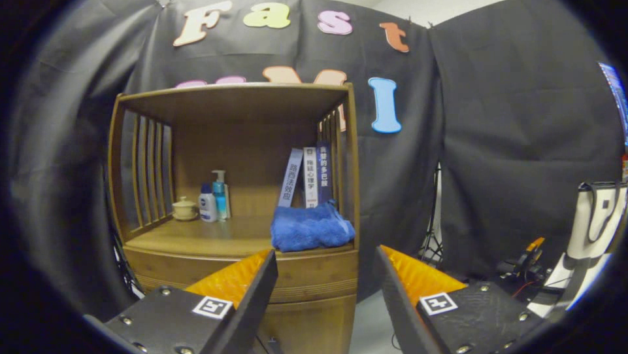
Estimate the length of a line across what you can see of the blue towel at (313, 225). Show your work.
Actual size ≈ 16.3 cm
Endpoints: (270, 230), (350, 221)
Size in pixels = √((350 − 270)² + (230 − 221)²) = 81 px
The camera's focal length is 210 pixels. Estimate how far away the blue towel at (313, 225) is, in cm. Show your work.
Depth = focal length × actual size / size in pixels = 210 × 16.3 / 81 = 42.3 cm
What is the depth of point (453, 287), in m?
0.078
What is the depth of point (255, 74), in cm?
74.1
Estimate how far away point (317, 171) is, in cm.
59.1
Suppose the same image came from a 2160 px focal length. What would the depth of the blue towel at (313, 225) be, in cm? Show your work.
Depth = focal length × actual size / size in pixels = 2160 × 16.3 / 81 = 434.7 cm
